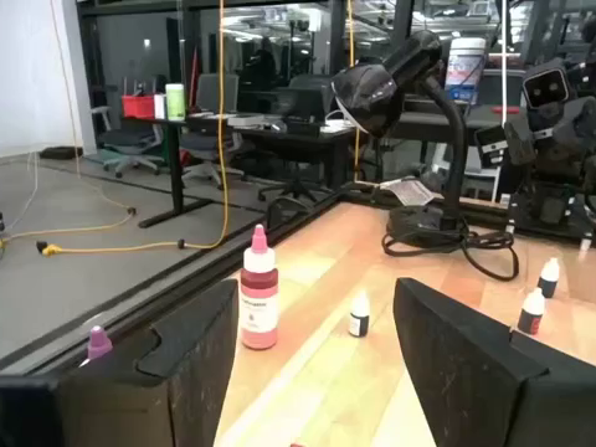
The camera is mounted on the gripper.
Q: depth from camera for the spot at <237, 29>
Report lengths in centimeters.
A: ~391 centimetres
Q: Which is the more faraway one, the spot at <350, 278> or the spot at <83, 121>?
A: the spot at <83, 121>
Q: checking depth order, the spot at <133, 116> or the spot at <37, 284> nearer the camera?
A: the spot at <37, 284>
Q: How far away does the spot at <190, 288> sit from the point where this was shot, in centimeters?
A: ~46 centimetres
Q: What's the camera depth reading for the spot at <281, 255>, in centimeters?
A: ~58 centimetres
